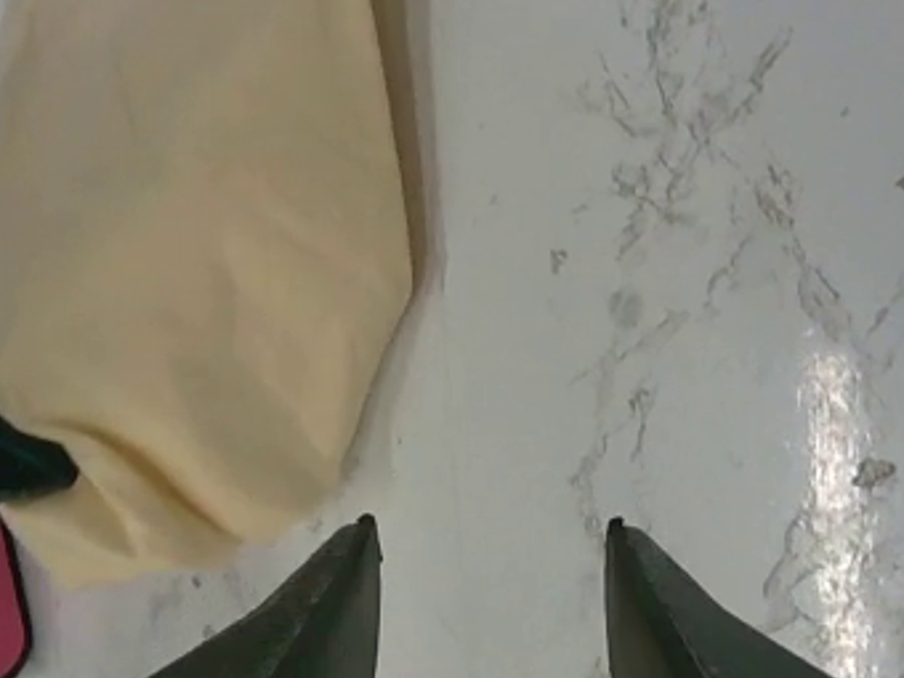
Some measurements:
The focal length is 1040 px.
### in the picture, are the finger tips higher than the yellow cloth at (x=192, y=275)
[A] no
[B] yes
[A]

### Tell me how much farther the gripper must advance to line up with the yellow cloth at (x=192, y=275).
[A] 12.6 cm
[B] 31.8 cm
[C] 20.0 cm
[C]

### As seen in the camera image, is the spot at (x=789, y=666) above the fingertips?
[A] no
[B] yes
[A]

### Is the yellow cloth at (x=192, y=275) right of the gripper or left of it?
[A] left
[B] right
[A]

